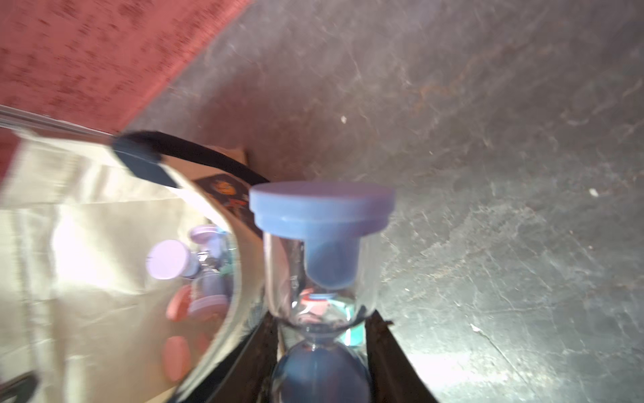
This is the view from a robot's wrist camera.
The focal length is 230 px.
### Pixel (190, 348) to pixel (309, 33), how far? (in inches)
Around 16.5 inches.

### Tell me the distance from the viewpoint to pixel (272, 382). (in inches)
Around 2.7 inches.

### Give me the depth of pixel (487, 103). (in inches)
Around 8.5 inches.

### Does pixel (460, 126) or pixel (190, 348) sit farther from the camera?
Pixel (190, 348).

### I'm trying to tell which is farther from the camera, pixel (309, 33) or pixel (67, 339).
Pixel (309, 33).

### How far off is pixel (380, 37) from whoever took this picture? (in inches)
Around 10.9 inches.

